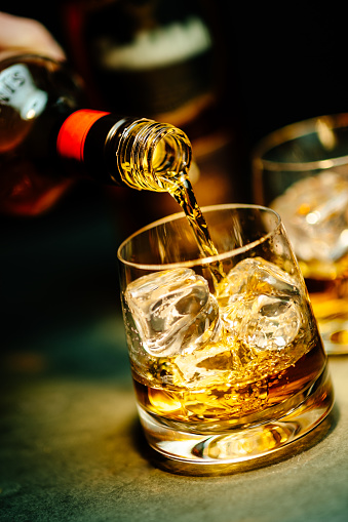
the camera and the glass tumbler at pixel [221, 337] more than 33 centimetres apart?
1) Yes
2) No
1)
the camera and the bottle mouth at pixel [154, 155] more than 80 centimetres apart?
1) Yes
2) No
2)
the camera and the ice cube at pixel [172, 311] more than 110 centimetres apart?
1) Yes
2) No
2)
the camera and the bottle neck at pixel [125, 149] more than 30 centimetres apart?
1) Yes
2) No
1)
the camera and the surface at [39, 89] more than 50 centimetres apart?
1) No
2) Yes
2)
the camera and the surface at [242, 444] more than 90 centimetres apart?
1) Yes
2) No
2)
